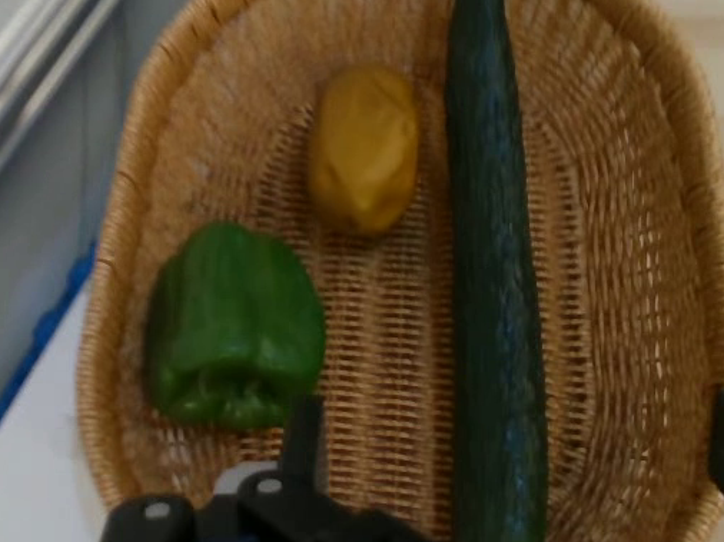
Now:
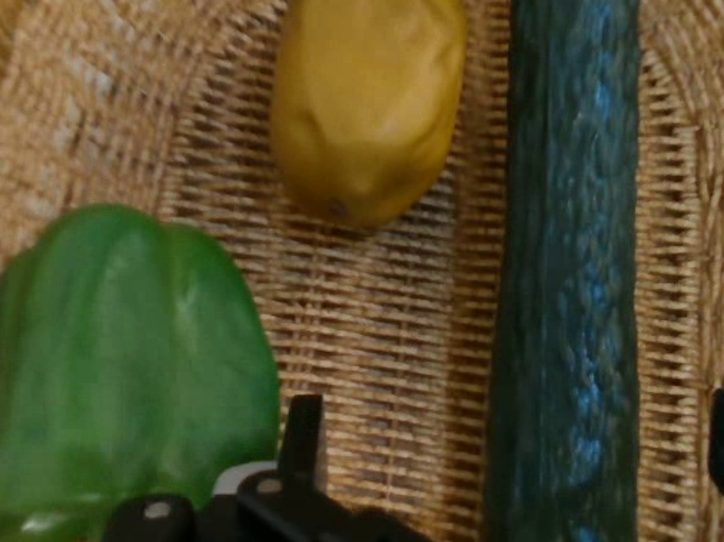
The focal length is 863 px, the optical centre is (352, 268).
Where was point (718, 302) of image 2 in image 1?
[599, 267]
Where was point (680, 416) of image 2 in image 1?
[580, 336]
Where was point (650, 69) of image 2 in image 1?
[546, 133]
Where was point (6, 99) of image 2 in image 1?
[156, 176]
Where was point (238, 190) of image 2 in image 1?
[290, 227]
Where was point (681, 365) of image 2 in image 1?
[578, 306]
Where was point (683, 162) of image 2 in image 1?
[570, 187]
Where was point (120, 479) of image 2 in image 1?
[242, 348]
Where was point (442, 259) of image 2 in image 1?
[422, 257]
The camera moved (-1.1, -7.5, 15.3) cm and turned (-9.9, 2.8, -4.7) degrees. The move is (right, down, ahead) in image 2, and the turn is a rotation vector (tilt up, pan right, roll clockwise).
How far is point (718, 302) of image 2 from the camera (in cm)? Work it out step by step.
Same point in image 1: (599, 267)
Lens distortion: small
Without the rotation = (599, 267) rotated by (9.9, -2.8, 4.7) degrees = (562, 136)
Parallax in y = 136 - 302 = -166 px
Pixels from centre = 136 - 268 = -132 px
Depth = (focal length * move down - pixels from centre * move ahead) / parallax = (863 * (-7.5) - (-132) * 15.3) / (-166) = (-6472.5 - (-2019.6)) / (-166) = -4452.9 / (-166) = 26.8 cm
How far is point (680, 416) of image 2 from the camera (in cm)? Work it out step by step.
Same point in image 1: (580, 336)
Lens distortion: small
Without the rotation = (580, 336) rotated by (9.9, -2.8, 4.7) degrees = (535, 203)
Parallax in y = 203 - 416 = -213 px
Pixels from centre = 203 - 268 = -65 px
Depth = (focal length * move down - pixels from centre * move ahead) / parallax = (863 * (-7.5) - (-65) * 15.3) / (-213) = (-6472.5 - (-994.5)) / (-213) = -5478 / (-213) = 25.7 cm
